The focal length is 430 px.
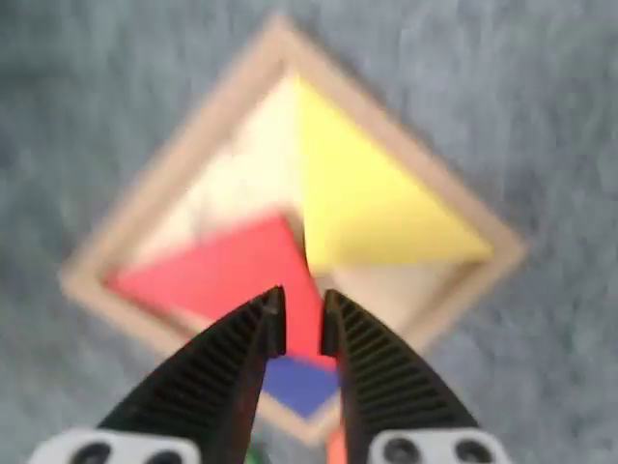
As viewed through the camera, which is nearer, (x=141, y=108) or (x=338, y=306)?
(x=338, y=306)

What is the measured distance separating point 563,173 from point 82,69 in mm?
167

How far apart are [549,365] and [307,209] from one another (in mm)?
125

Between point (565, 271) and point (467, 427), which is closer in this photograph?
point (467, 427)

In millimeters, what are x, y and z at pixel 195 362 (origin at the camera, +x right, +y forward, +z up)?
(-26, 94, -28)

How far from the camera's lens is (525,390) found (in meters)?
0.19

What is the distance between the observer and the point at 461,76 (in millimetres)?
146

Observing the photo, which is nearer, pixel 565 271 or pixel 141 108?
pixel 141 108

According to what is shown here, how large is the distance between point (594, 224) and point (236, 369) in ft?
0.47

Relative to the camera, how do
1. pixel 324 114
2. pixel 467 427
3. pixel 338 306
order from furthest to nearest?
pixel 324 114
pixel 338 306
pixel 467 427

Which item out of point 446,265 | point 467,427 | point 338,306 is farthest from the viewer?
point 446,265

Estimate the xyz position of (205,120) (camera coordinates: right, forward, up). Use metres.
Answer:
(-0.036, 0.139, 0.036)

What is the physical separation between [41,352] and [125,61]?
0.12 m

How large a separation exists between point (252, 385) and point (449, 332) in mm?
102

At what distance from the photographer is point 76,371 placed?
17.5 cm

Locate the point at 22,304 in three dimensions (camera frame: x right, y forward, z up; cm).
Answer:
(-11.1, 16.4, -2.7)

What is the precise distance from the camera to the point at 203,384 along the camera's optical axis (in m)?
0.09

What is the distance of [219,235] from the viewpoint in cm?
15.6

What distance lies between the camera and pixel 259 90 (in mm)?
139

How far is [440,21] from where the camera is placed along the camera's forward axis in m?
0.14

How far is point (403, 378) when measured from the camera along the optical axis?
0.302ft

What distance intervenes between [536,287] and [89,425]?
0.19 m

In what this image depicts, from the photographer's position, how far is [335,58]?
142 millimetres
